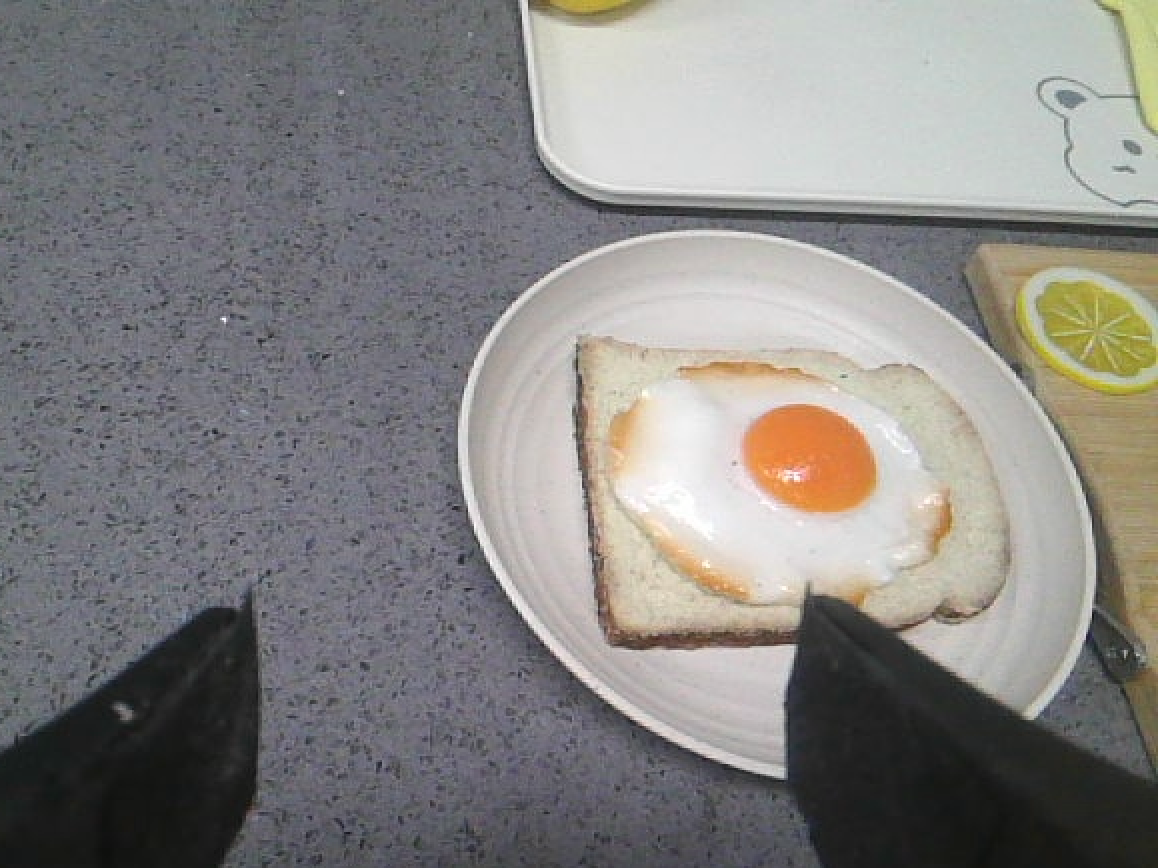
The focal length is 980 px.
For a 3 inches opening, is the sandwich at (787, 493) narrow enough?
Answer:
no
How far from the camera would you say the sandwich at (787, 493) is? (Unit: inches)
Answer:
11.7 inches
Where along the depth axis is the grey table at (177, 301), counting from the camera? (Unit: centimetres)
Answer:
34.5 centimetres
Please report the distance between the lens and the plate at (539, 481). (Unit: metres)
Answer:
0.317 metres
